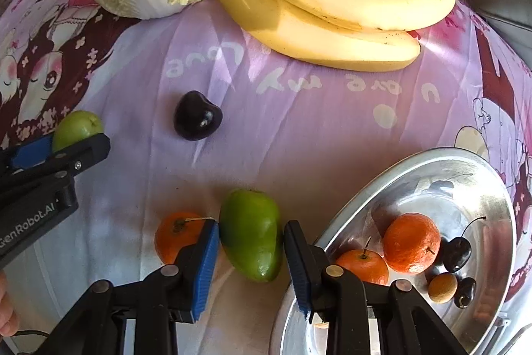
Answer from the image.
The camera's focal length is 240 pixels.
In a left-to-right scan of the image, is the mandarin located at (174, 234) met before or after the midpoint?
before

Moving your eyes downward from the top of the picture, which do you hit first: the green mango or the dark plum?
the dark plum

